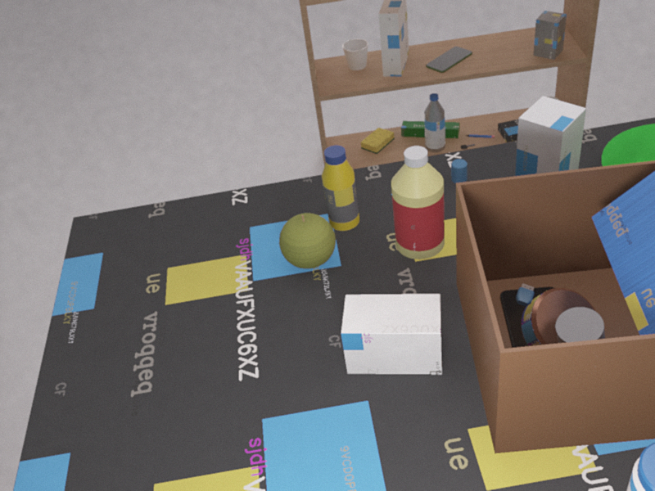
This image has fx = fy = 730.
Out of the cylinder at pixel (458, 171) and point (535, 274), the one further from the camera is the cylinder at pixel (458, 171).
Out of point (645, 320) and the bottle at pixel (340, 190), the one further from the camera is the bottle at pixel (340, 190).
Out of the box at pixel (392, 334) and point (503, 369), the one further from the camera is the box at pixel (392, 334).
